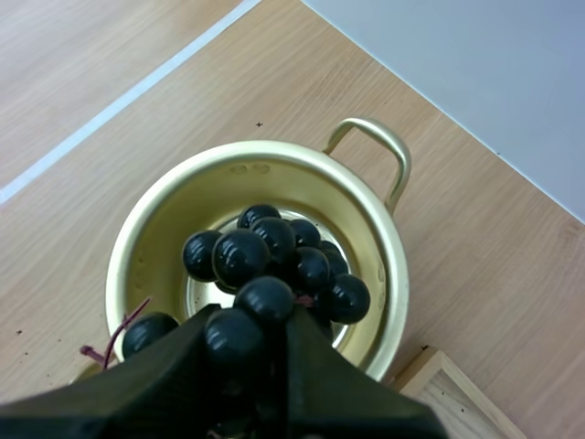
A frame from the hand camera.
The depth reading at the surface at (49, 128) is 0.309m.
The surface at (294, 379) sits 0.065m from the camera.
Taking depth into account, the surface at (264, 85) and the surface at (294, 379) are 0.288m apart.
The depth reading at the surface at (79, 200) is 0.287m.
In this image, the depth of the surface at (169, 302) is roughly 0.238m.
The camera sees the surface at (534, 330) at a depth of 0.242m.
